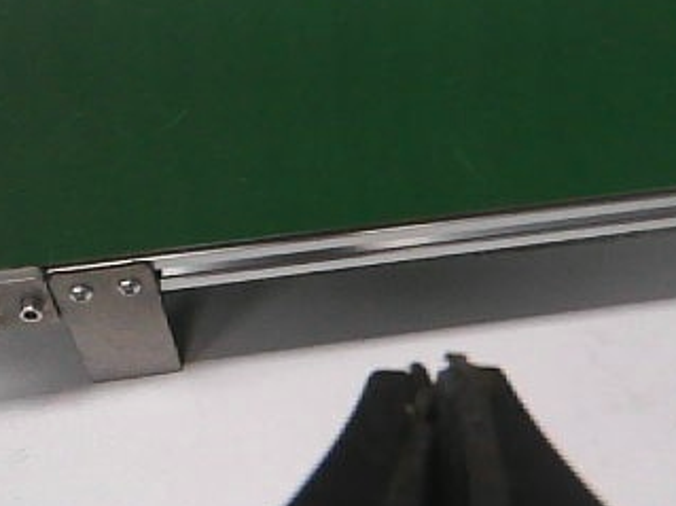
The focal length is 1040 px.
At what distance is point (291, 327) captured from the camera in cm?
41.9

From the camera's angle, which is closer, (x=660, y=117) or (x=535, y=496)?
(x=535, y=496)

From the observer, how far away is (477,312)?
419mm

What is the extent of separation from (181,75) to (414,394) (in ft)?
1.033

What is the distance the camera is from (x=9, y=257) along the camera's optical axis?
35.8 cm

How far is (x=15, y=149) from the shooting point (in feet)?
1.271

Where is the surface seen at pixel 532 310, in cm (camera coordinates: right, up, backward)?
(7.9, -2.3, -41.8)

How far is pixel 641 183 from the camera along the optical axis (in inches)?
14.31

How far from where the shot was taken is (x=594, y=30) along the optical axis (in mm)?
411

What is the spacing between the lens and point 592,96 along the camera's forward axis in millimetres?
390

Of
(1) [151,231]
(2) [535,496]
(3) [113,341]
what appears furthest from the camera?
(3) [113,341]

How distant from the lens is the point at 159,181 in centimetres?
37.6

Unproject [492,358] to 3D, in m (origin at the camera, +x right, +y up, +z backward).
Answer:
(0.061, -0.042, -0.406)

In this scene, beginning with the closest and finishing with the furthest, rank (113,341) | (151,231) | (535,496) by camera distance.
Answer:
(535,496), (151,231), (113,341)

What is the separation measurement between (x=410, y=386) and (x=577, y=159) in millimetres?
274

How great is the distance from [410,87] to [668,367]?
148 mm

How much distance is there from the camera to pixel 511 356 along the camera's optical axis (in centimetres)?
40.6

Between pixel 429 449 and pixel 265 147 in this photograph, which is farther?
pixel 265 147

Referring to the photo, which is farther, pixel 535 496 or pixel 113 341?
pixel 113 341

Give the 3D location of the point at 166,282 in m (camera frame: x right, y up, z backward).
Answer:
(-0.058, -0.010, -0.365)

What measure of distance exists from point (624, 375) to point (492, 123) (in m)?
0.111

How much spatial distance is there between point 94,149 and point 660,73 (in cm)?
21.7

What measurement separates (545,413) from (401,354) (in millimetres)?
60
